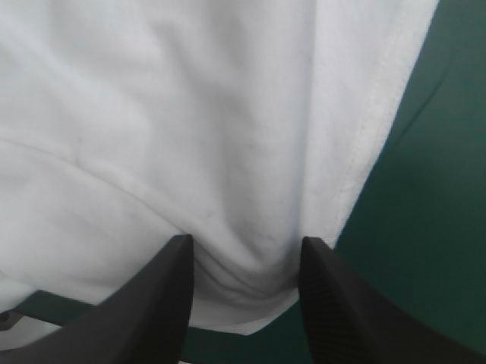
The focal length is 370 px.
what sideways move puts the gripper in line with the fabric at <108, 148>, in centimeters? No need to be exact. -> Just about 5 centimeters left.
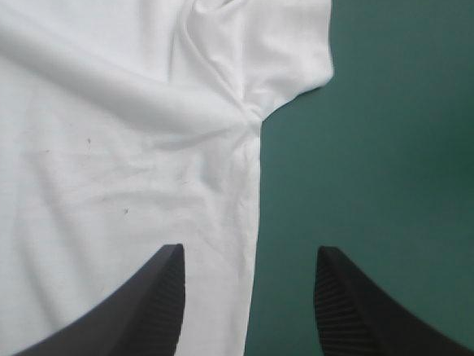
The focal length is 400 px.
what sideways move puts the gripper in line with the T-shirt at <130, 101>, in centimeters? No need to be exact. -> Just about 8 centimeters left.
